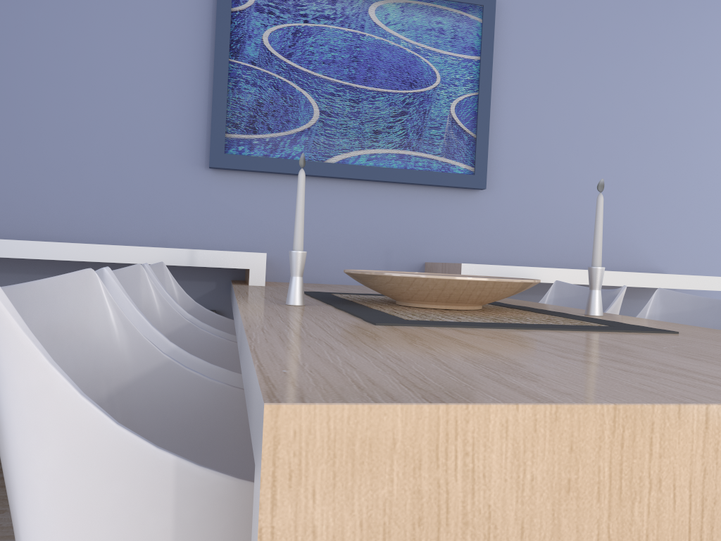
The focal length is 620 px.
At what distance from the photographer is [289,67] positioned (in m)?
2.70

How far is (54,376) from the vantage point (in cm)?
56

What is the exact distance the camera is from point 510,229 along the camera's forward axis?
3005 millimetres

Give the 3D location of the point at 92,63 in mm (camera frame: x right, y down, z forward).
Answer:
(-1111, -860, 2590)

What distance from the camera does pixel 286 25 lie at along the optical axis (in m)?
2.69

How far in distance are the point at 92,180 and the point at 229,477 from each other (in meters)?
2.30

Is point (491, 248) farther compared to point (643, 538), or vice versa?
point (491, 248)

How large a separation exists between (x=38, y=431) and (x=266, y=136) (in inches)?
88.0

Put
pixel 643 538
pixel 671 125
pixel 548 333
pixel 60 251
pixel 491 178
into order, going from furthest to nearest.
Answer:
pixel 671 125
pixel 491 178
pixel 60 251
pixel 548 333
pixel 643 538

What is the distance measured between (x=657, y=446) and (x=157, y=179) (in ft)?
8.10

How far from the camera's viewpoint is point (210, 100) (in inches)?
106

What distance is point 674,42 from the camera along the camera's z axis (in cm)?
317

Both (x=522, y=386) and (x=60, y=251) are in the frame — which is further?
(x=60, y=251)

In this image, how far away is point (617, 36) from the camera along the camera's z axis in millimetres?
3104

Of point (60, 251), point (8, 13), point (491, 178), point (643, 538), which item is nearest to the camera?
point (643, 538)

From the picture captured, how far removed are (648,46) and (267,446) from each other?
3.34 metres

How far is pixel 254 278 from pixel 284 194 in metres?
0.60

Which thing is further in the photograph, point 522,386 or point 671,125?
point 671,125

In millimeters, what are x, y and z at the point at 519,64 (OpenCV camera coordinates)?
(761, -988, 2995)

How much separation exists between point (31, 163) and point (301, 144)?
1103mm

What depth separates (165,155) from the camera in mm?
2660

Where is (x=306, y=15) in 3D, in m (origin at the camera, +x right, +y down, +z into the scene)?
(-0.23, -1.10, 2.71)

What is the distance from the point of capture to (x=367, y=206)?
285 cm
